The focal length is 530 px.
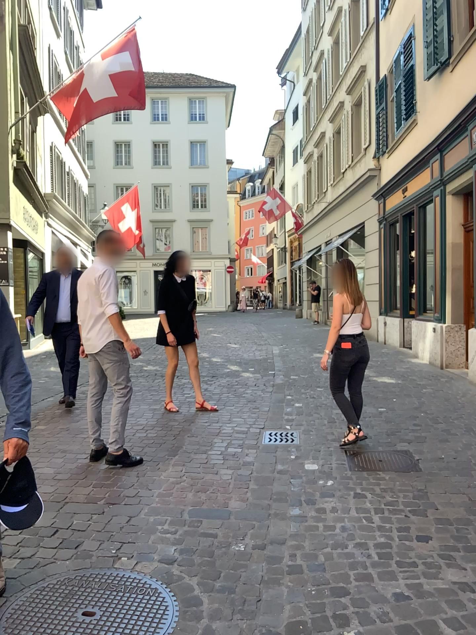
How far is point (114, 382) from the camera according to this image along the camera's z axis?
157 inches

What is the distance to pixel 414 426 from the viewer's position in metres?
4.75

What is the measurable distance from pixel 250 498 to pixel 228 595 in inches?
41.3

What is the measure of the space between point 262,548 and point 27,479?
4.51 ft

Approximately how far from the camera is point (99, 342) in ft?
13.1

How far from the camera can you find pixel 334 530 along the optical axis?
2887 millimetres

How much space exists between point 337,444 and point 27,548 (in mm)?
2599

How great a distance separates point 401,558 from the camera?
2.57 metres

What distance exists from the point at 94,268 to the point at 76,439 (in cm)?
161

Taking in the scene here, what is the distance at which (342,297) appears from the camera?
173 inches

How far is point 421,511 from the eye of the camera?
3.10m

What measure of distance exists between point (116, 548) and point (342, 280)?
8.68 feet

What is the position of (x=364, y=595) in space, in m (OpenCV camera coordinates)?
(0.54, 1.20, 2.28)

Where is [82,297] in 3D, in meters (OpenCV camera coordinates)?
(-1.17, -0.13, 3.95)

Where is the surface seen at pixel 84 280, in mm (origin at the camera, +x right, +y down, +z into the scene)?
(-1137, -260, 3908)

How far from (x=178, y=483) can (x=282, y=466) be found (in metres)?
0.81

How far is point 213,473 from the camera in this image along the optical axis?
377 cm

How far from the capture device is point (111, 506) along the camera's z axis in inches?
127
